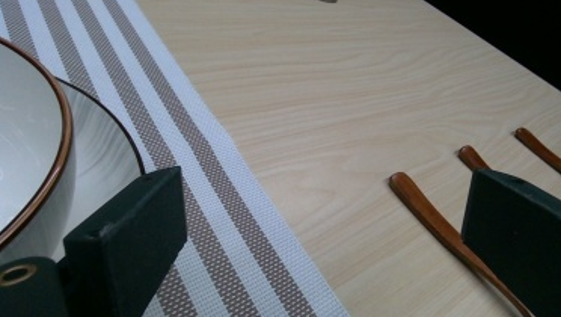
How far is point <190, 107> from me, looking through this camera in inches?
The depth is 8.7 in.

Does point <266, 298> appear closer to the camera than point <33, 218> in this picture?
no

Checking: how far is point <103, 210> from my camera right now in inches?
The camera is 2.7 in from point <103, 210>.

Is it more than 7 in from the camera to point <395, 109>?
yes

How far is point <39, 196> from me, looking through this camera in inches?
About 3.1 in.

